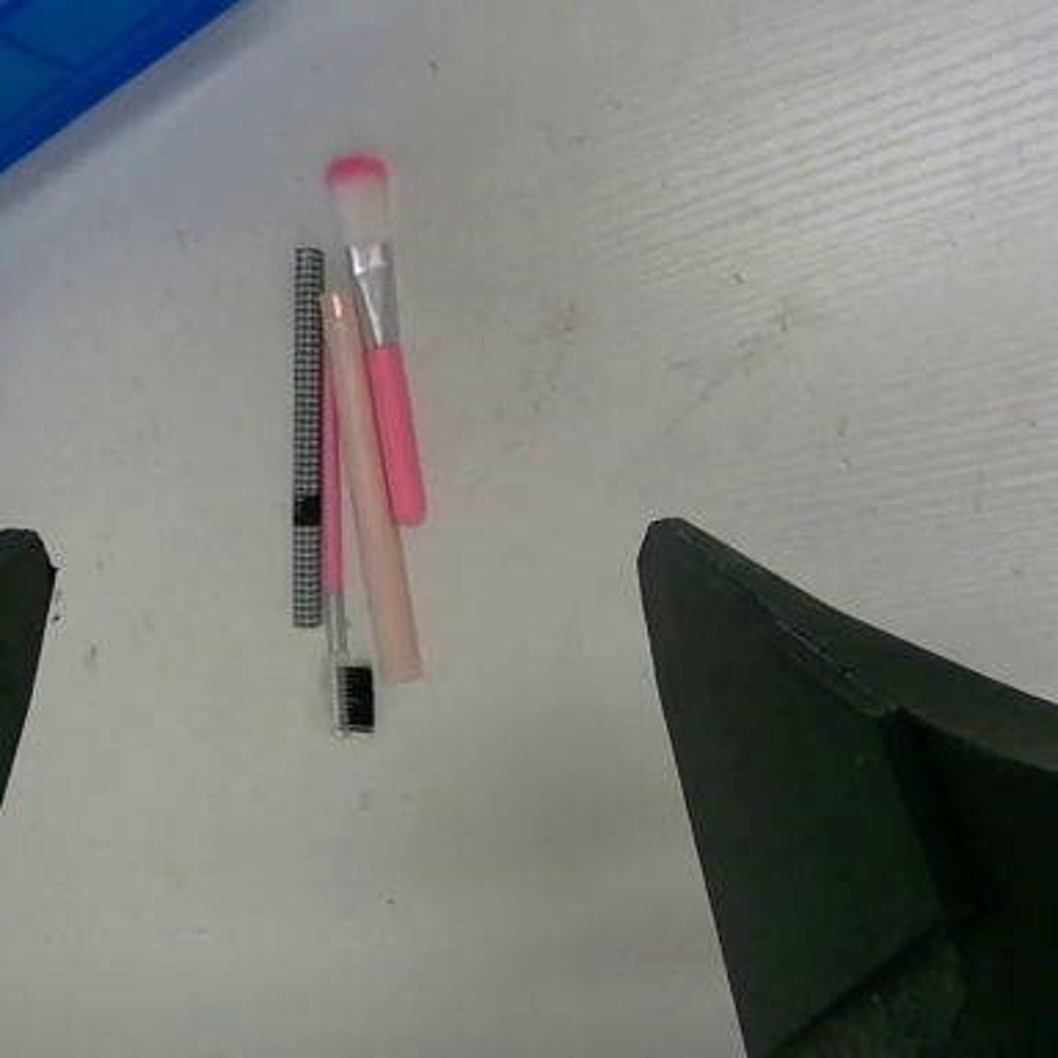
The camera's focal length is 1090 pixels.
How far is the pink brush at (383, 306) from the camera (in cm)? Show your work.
Real size ~ 12.4 cm
Endpoints: (353, 155), (425, 517)
Apparent size = sqrt((425 - 353)**2 + (517 - 155)**2) = 369 px
Depth = focal length * real size / apparent size = 1090 * 12.4 / 369 = 36.6 cm
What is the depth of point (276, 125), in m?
0.382
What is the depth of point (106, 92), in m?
0.407
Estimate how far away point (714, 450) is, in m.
0.325
